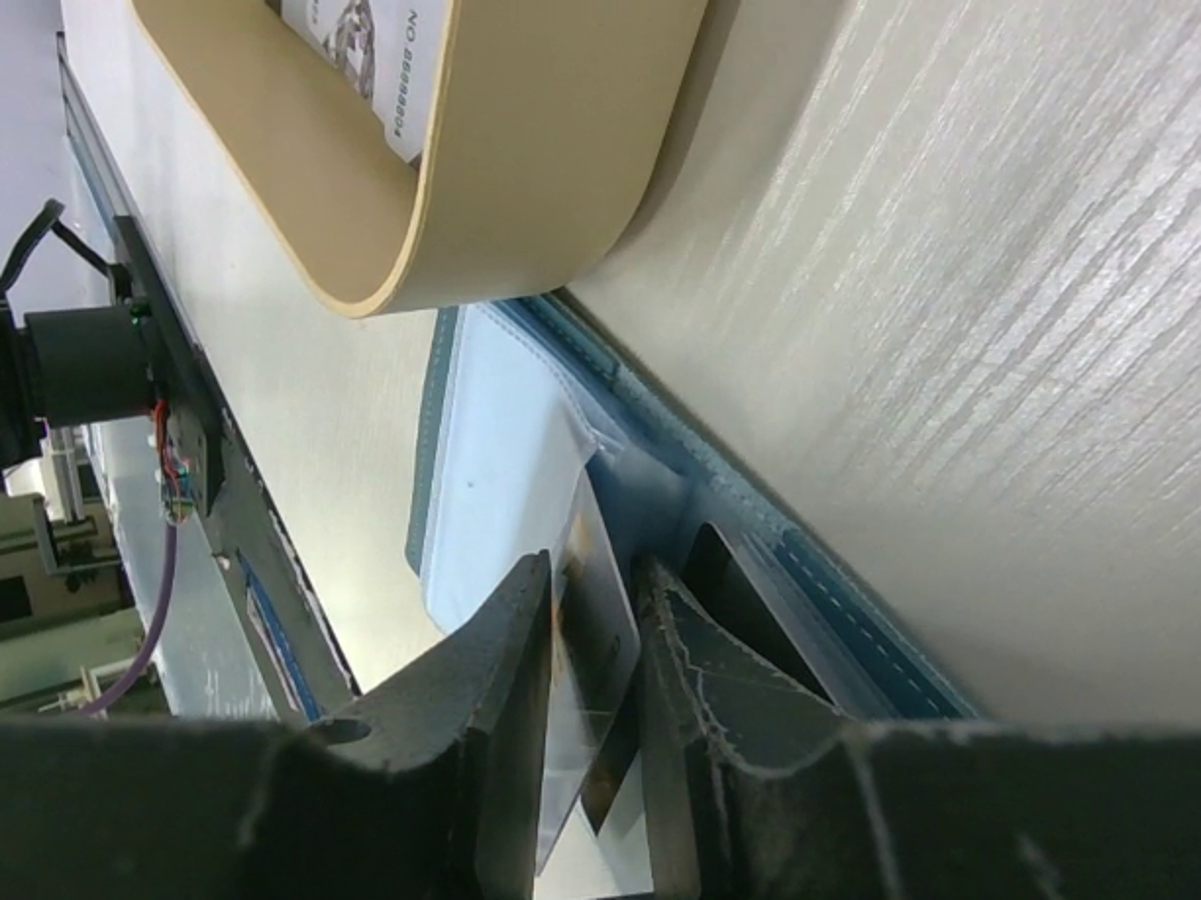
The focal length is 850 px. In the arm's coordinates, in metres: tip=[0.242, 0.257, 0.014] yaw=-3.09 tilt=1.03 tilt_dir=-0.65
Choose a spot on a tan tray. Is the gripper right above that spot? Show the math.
Tan tray: pixel (479, 226)
Where the gripper would land: (640, 553)
Offset right in the picture ≈ 0.005 m, after correcting for the viewing angle (in raw pixels, the point is left of the landing spot)
Offset up in the picture ≈ 0.058 m
Picture right, in the arm's axes = (cos(yaw), sin(yaw)) = (cos(-3.09), sin(-3.09)) = (-0.999, -0.052)
Picture up, in the arm's axes = (-sin(yaw), cos(yaw)) = (0.052, -0.999)
Move = offset right × picture right + offset up × picture up = 0.005 × (-0.999, -0.052) + 0.058 × (0.052, -0.999) = (-0.002, -0.058) m
New position = tip + move = (0.242, 0.257) + (-0.002, -0.058) = (0.240, 0.199) m
Length of the move = √((-0.002)² + (-0.058)²) = 0.058 m
Lined up (within 0.02 m)? 0.058 ≥ 0.02, so no
